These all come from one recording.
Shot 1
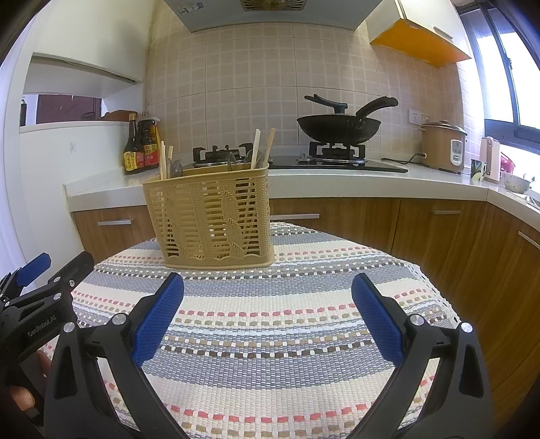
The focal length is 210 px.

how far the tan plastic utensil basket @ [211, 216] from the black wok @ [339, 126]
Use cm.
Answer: About 50.8 cm.
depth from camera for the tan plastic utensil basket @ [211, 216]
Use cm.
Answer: About 27.3 cm.
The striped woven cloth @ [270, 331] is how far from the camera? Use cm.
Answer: About 19.7 cm.
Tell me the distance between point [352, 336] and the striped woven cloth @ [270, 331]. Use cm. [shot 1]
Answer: About 8.8 cm.
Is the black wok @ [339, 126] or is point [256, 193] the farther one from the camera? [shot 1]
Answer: The black wok @ [339, 126].
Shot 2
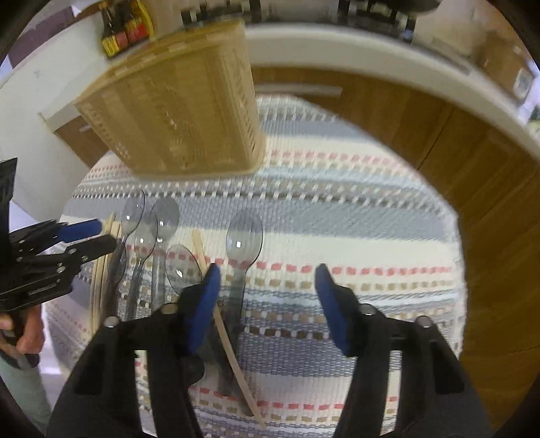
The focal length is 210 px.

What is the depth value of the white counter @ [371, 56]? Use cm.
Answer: About 19.6 cm.
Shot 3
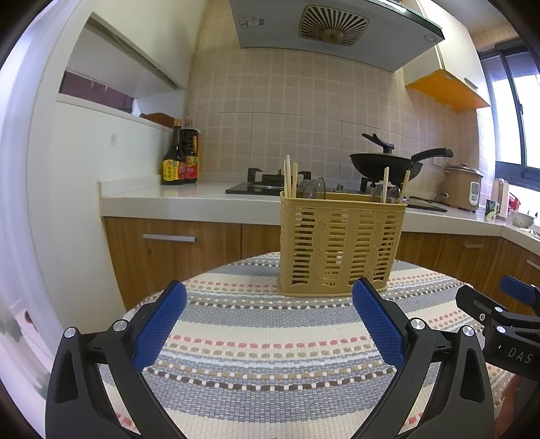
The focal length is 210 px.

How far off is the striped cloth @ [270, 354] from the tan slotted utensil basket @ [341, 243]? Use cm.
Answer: About 16.7 cm.
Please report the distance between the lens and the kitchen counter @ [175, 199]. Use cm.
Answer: About 41.6 cm.
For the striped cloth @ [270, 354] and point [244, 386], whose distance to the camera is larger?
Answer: The striped cloth @ [270, 354].
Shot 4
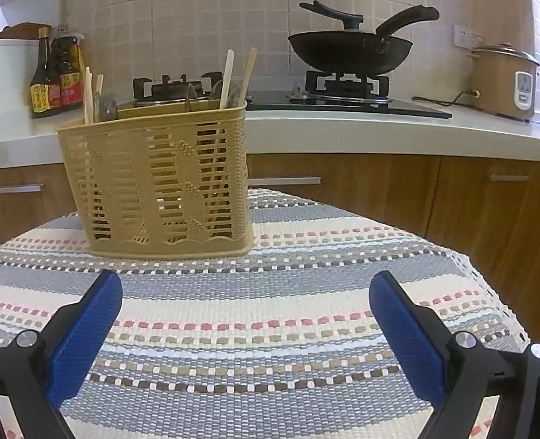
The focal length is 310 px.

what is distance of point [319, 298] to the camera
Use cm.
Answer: About 25.1 cm.
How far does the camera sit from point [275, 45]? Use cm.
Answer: About 86.2 cm.
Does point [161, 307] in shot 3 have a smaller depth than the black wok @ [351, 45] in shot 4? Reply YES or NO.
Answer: YES.
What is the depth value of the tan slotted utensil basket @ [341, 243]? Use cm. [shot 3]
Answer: About 26.7 cm.
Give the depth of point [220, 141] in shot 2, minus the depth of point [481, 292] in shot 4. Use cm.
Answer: -5.3 cm.
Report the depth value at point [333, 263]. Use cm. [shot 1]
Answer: About 30.0 cm.
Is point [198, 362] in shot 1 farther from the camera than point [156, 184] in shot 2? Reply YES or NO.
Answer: NO.
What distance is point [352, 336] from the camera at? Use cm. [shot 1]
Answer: About 17.9 cm.
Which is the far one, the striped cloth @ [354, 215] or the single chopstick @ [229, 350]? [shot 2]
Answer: The striped cloth.
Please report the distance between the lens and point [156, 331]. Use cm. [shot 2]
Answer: About 6.4 cm.
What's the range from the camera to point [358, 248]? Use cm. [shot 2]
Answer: About 18.7 cm.
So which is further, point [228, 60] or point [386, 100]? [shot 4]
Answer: Point [386, 100].
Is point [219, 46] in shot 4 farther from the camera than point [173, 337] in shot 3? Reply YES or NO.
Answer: YES.
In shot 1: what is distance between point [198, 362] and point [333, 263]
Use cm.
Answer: About 23.0 cm.
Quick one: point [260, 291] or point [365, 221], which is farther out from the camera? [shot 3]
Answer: Point [260, 291].
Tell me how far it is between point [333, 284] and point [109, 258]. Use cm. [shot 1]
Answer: About 42.2 cm.
